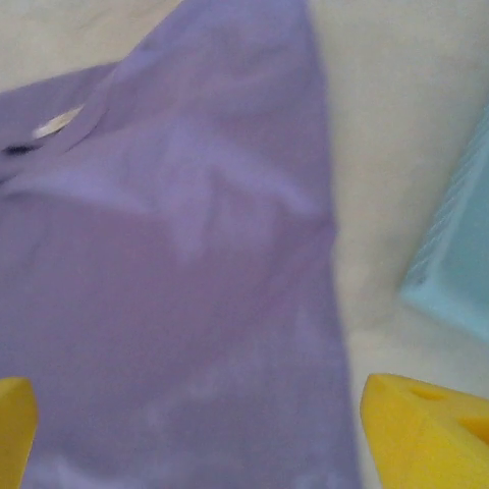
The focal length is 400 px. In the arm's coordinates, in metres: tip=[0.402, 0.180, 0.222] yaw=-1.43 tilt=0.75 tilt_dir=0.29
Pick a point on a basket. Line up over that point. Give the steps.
Basket: pixel (481, 265)
Spot straight below the gripper: (234, 372)
Gap right in the image ≈ 0.176 m
Gap up in the image ≈ 0.071 m
Image right, in the arm's axes = (cos(yaw), sin(yaw)) = (cos(-1.43), sin(-1.43)) = (0.140, -0.990)
Image up, in the arm's axes = (-sin(yaw), cos(yaw)) = (0.990, 0.140)
Move = gap right · image right + gap up · image up = 0.176 · (0.140, -0.990) + 0.071 · (0.990, 0.140) = (0.095, -0.164) m
Goal = tip + move = (0.402, 0.180) + (0.095, -0.164) = (0.497, 0.016) m
Distance to move = √(0.095² + (-0.164)²) = 0.190 m
Already lined up (within 0.02 m)? 0.190 ≥ 0.02, so no
